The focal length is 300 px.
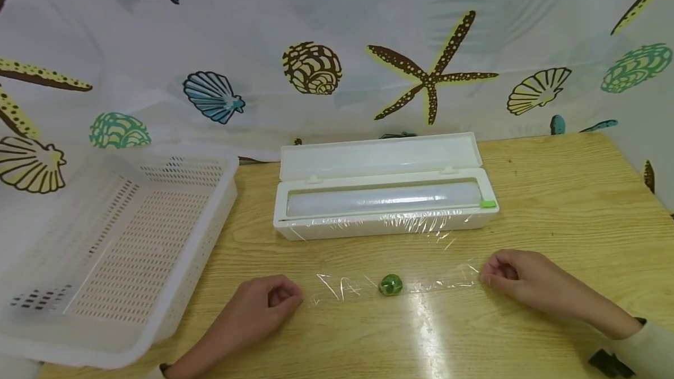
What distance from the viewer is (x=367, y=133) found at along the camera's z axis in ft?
1.854

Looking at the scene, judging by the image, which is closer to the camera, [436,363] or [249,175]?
[436,363]

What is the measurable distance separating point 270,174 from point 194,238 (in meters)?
0.223

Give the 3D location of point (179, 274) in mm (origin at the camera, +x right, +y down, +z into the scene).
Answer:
(-203, 122, 408)

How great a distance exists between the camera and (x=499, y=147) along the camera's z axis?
1.909ft

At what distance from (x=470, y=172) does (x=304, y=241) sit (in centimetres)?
30.3

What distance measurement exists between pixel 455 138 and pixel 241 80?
14.08 inches

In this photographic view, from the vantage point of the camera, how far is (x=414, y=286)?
0.455m

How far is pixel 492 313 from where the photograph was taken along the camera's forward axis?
422 mm

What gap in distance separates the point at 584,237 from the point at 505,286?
7.96 inches

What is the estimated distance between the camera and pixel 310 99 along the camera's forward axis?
48.5 cm

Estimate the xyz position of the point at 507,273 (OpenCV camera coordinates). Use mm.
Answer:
(255, 140, 434)

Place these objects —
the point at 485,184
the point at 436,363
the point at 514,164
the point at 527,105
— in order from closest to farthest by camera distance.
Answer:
the point at 436,363, the point at 485,184, the point at 527,105, the point at 514,164

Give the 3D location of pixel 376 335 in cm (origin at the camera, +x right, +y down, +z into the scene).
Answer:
(5.6, 23.2, 43.1)

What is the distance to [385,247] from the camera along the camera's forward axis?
1.635 ft

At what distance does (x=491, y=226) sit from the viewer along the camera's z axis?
496 millimetres

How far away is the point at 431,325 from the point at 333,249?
0.194 m

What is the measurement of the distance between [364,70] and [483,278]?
0.384 metres

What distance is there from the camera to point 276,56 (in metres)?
0.411

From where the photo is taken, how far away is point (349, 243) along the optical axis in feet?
1.671

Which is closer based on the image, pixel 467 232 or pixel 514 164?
pixel 467 232

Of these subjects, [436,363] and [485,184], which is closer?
[436,363]

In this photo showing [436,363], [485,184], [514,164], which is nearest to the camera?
[436,363]
